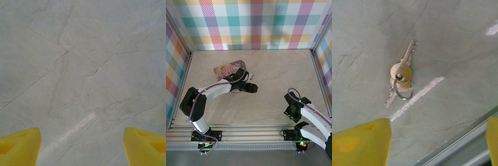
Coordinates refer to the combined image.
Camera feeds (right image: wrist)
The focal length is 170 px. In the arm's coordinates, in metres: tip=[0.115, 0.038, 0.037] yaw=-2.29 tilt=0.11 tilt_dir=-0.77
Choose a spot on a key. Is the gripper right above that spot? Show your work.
Key: at (401, 74)
Spot straight below the gripper: (437, 98)
Error right in the picture ≈ -0.024 m
Error up in the picture ≈ 0.019 m
Picture right, in the arm's axes = (cos(yaw), sin(yaw)) = (cos(-2.29), sin(-2.29)) = (-0.659, -0.752)
Picture up, in the arm's axes = (-sin(yaw), cos(yaw)) = (0.752, -0.659)
Move = error right × picture right + error up × picture up = -0.024 × (-0.659, -0.752) + 0.019 × (0.752, -0.659) = (0.030, 0.006) m
New position = tip + move = (0.115, 0.038) + (0.030, 0.006) = (0.145, 0.044) m
Distance to move = √(0.030² + 0.006²) = 0.031 m
Lined up (within 0.02 m)? 0.031 ≥ 0.02, so no
